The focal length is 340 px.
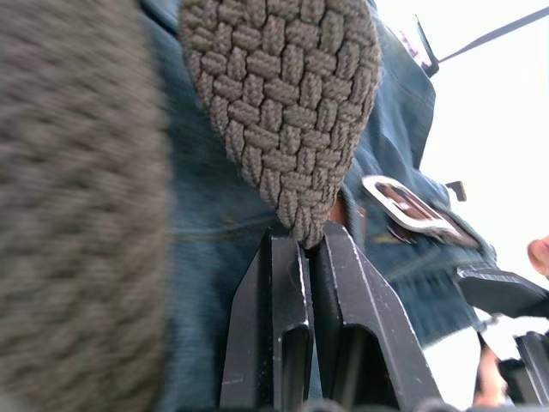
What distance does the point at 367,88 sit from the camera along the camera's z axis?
7.1 centimetres

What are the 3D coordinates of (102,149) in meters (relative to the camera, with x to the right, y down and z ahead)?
(-0.034, -0.011, 0.067)

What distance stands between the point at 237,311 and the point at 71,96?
0.173 feet

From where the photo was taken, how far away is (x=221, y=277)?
3.49 inches

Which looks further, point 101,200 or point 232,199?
point 232,199

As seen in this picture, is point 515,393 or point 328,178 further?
point 515,393

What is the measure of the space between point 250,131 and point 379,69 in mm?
30

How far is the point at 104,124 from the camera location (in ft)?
0.23

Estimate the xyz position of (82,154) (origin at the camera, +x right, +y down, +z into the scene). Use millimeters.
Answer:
(-37, -10, 64)

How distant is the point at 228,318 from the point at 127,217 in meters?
0.03

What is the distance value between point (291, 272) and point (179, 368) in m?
0.03

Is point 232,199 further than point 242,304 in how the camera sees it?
Yes

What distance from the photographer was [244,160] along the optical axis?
0.238 feet

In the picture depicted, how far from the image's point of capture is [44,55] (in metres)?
0.07

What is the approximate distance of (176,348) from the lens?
0.07m

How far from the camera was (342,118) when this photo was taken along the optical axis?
0.07m

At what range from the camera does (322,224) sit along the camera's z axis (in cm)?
7.9

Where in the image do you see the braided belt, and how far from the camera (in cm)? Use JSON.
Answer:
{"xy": [283, 103], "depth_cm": 7.0}
